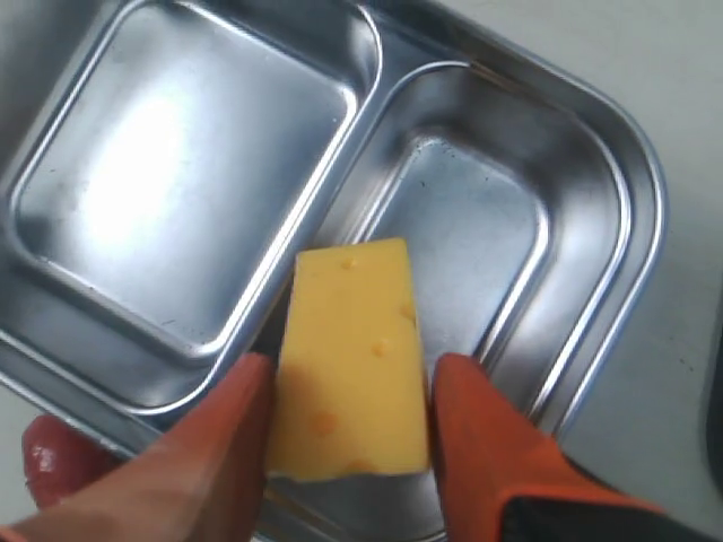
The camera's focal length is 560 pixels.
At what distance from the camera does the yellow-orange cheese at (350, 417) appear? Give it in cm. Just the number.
10.5
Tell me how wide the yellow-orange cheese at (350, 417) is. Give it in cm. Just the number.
3.0
